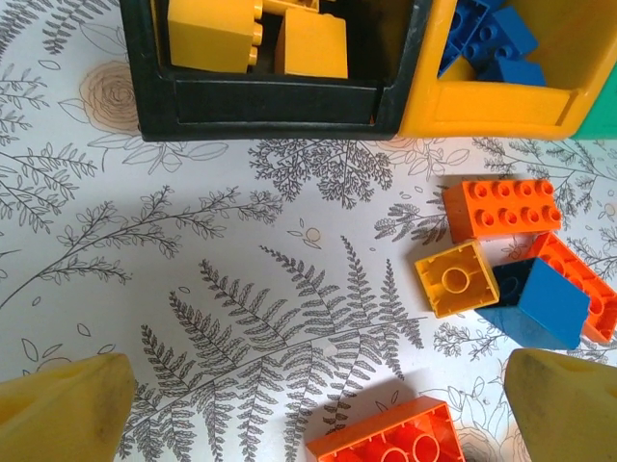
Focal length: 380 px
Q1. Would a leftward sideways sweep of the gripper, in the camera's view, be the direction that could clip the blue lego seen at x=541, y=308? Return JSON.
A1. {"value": "no"}

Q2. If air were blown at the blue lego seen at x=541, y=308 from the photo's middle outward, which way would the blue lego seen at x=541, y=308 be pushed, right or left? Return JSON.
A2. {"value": "right"}

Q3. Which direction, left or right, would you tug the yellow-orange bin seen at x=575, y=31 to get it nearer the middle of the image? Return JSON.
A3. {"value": "left"}

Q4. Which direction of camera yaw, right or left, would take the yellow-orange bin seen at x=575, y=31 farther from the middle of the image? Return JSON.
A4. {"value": "left"}

